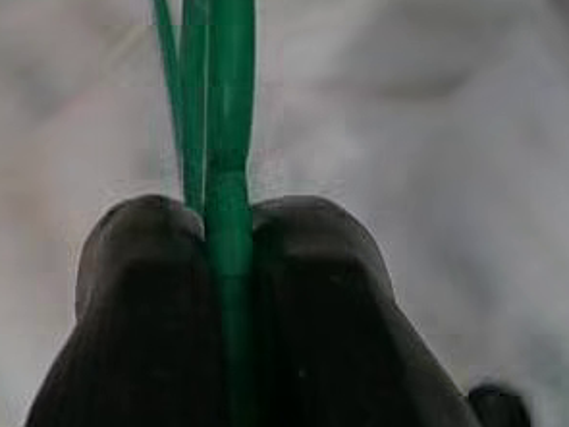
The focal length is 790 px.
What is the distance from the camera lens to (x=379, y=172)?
27.49 inches

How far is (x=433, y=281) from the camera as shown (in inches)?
27.26

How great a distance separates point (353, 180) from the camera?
69.2 cm

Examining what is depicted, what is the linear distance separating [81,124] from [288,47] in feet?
0.648

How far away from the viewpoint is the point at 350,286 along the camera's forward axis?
0.071 metres

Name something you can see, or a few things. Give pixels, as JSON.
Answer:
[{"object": "thin green plastic hanger", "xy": [209, 6]}]

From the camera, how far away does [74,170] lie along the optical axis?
2.110ft

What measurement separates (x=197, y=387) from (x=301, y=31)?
67.6 cm

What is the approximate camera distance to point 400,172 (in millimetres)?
702

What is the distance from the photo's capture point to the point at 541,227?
72.1 centimetres

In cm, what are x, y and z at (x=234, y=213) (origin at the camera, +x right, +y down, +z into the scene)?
(-0.5, 0.0, 8.3)

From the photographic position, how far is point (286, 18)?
2.334 ft

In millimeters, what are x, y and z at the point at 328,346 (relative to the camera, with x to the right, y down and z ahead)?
(3, 11, 65)
